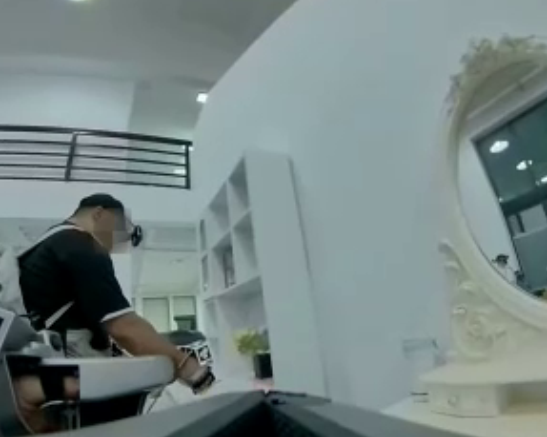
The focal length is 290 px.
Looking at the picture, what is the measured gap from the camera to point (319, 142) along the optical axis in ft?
4.412

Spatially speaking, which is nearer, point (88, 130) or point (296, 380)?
point (296, 380)

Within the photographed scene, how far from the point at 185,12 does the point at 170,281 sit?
434.6 centimetres

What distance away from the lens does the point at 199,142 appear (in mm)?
3510

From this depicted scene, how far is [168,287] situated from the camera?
14.974 ft

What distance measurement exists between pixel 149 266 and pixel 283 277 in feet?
11.820

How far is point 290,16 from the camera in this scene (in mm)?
1694

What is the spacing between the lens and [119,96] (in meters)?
4.149

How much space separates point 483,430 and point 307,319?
862mm

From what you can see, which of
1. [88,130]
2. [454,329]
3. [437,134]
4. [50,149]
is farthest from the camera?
[88,130]

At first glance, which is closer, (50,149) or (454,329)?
(454,329)

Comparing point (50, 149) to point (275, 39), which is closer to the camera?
point (275, 39)

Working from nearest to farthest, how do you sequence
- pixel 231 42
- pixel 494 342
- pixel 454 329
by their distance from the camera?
pixel 494 342 → pixel 454 329 → pixel 231 42

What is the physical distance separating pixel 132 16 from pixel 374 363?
5282mm

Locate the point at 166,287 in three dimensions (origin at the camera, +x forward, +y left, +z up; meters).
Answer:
(4.547, 1.799, -1.138)

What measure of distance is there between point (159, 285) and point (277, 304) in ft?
12.689

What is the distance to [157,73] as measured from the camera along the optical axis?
453.6 centimetres

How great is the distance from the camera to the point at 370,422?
0.074 meters

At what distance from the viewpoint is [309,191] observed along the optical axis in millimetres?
1391

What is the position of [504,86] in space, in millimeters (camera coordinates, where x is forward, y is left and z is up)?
(612, -600, 356)

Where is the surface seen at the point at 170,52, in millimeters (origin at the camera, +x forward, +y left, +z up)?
(4366, 1693, 2809)

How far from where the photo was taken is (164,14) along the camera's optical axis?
3888 mm

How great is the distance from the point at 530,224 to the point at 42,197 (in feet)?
13.187
